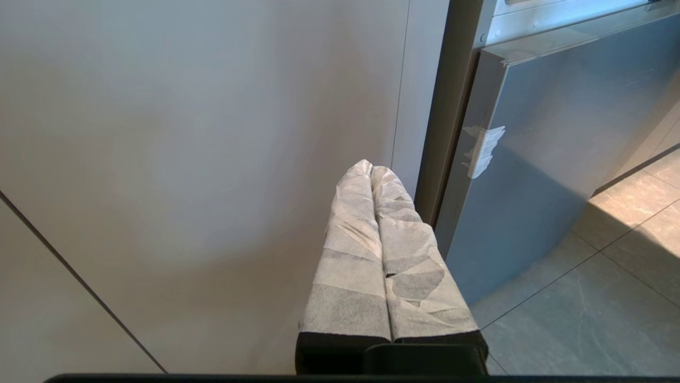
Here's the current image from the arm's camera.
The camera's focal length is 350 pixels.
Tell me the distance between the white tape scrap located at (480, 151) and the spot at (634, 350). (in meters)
My estimate is 0.906 meters.
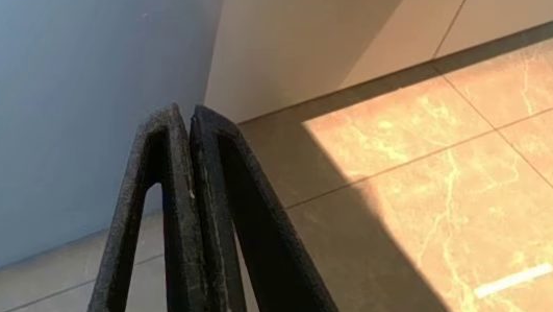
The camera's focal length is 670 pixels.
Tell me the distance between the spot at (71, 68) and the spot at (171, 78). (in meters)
My estimate is 0.175 meters.
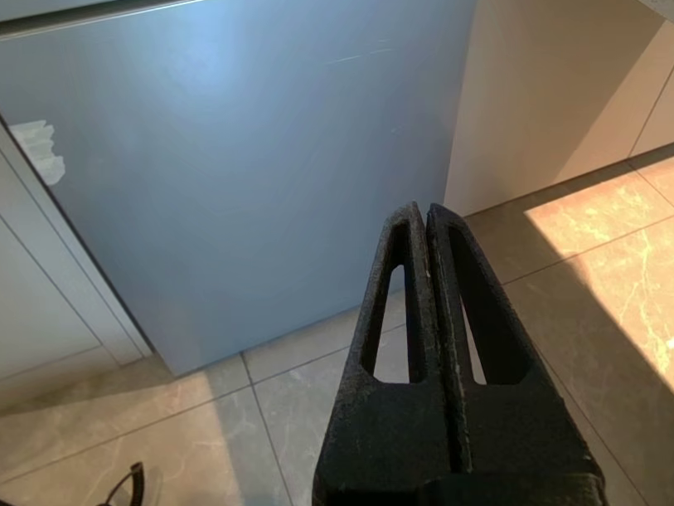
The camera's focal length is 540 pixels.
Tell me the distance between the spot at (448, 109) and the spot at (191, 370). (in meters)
My estimate is 0.761 meters.
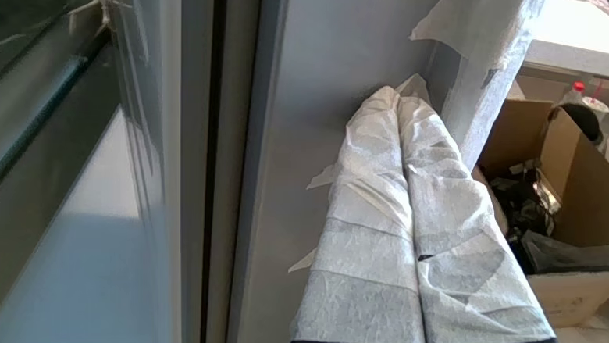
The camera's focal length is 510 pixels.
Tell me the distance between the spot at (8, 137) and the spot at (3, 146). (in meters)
My estimate is 0.013 meters.
